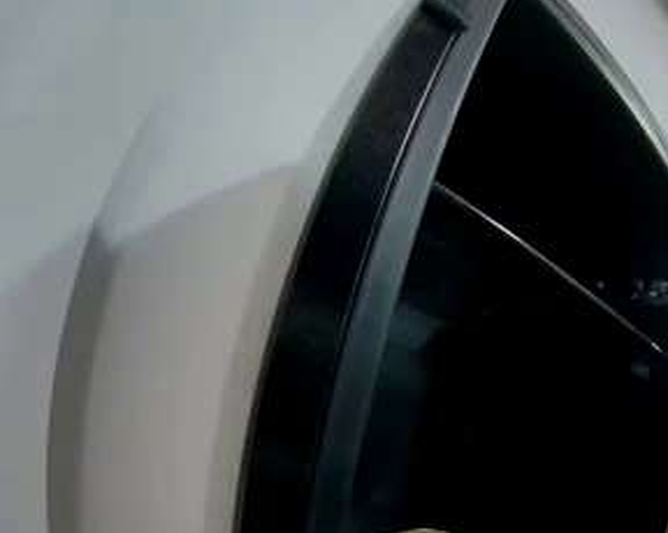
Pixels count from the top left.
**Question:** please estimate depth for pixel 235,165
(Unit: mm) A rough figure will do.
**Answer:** 479 mm

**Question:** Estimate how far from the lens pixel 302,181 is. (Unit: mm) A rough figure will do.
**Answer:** 502 mm

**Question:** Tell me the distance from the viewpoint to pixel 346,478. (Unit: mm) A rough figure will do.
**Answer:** 106 mm

